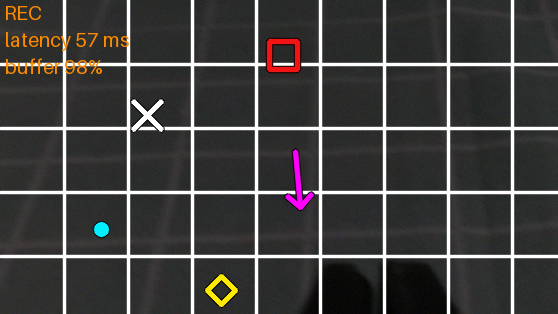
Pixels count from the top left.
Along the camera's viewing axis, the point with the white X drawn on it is 35.5 centimeters out.
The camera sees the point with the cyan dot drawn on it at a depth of 31.4 centimeters.
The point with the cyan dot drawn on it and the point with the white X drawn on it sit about 5.8 centimeters from each other.
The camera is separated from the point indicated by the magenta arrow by 31.2 centimeters.
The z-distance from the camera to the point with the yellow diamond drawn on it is 29.0 centimeters.
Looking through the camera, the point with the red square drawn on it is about 37.5 centimeters away.
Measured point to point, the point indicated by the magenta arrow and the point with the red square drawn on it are 8.5 centimeters apart.
